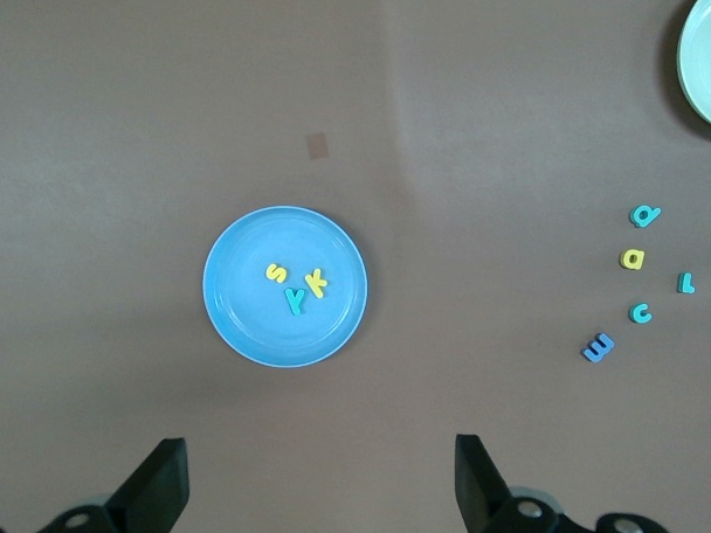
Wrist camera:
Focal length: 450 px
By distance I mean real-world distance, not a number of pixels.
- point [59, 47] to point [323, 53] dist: 12.3 inches
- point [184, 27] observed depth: 21.0 inches
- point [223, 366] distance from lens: 22.8 inches
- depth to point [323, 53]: 21.2 inches
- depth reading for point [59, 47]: 21.0 inches
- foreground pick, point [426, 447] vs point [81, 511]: Point [81, 511]
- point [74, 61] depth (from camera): 21.0 inches
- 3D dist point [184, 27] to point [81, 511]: 22.2 inches
